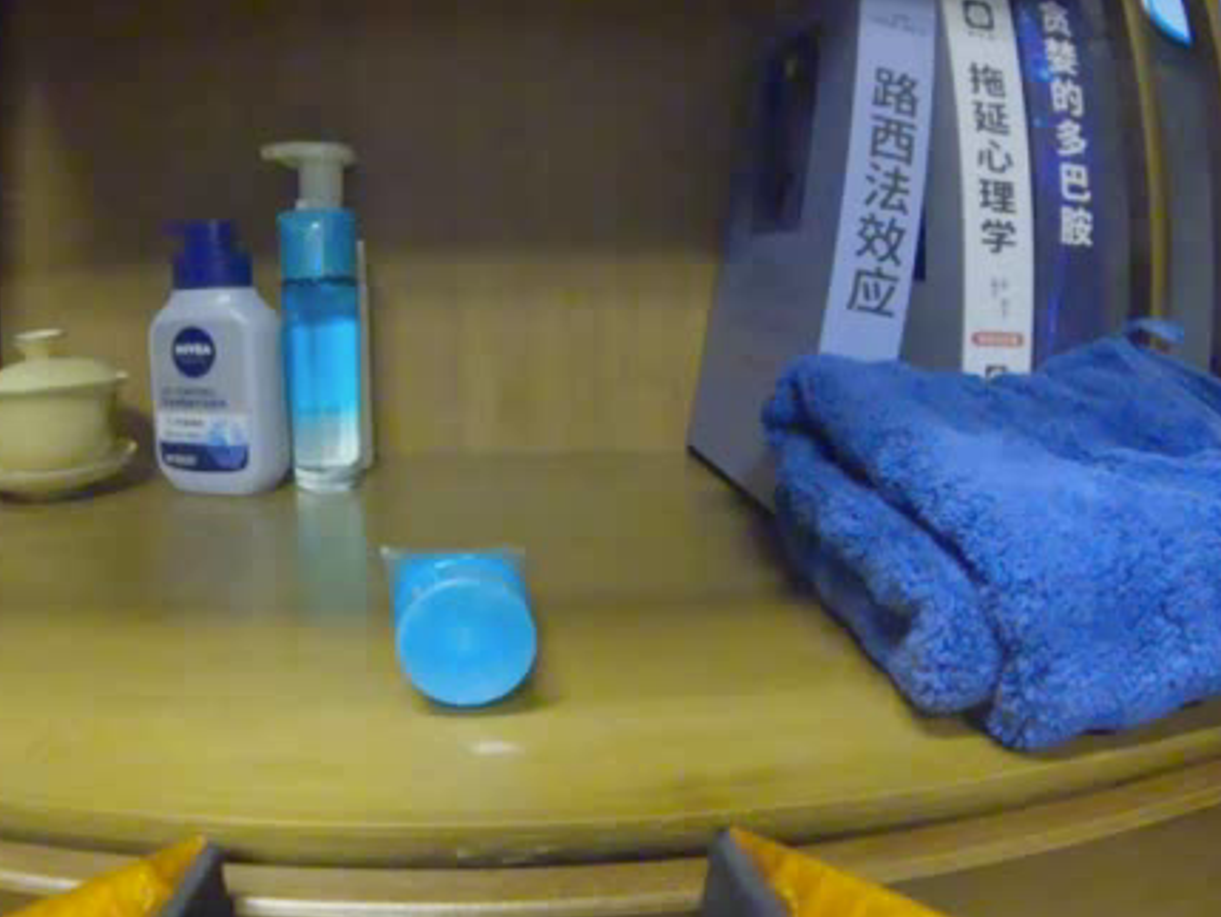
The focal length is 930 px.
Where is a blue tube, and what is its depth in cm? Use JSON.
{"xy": [461, 623], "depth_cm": 20.3}
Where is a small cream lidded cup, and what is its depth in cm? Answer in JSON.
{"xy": [44, 413], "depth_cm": 39.8}
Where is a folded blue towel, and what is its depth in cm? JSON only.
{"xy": [1094, 540], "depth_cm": 16.4}
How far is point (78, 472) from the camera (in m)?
0.41
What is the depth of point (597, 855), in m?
0.16
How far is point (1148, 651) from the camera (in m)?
0.15
